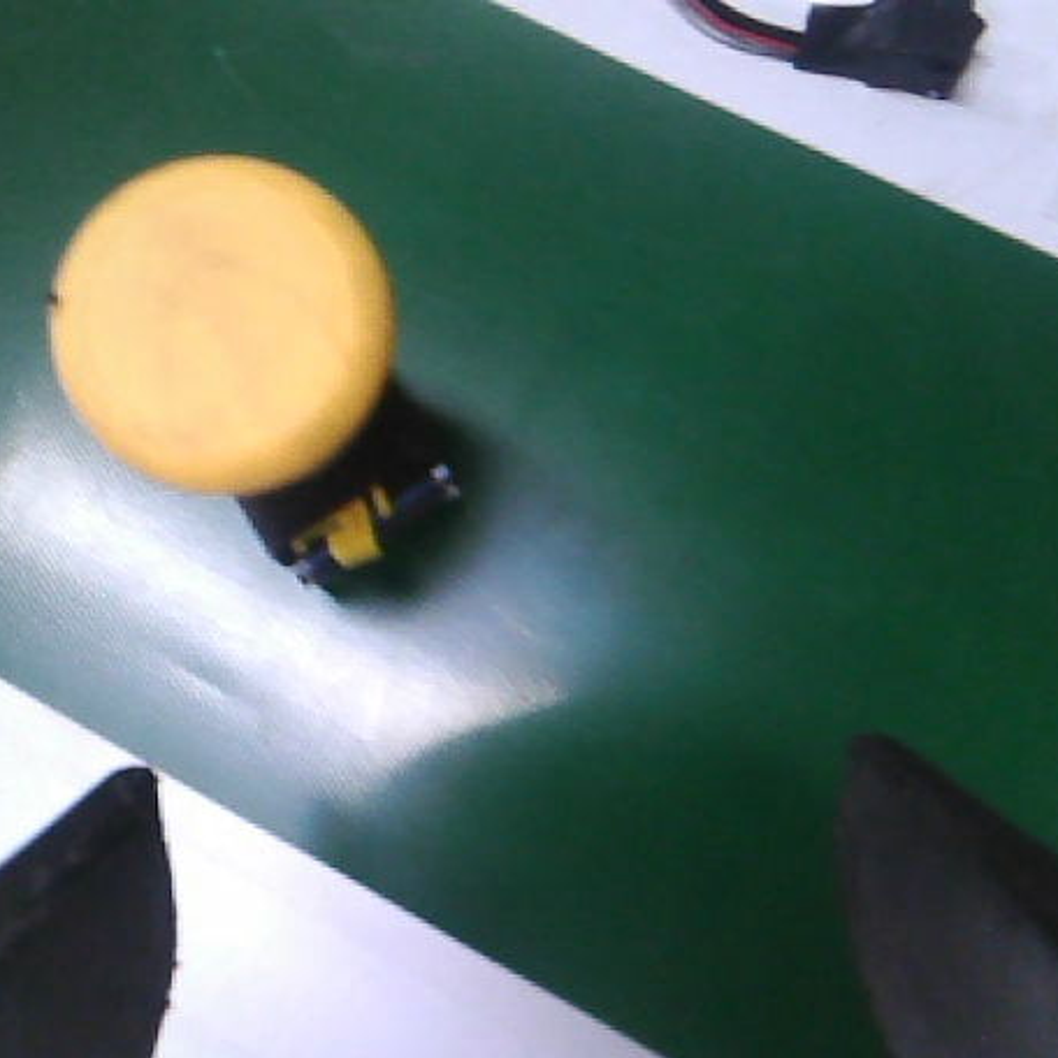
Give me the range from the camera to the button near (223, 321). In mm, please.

113 millimetres

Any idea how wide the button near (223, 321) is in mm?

34 millimetres

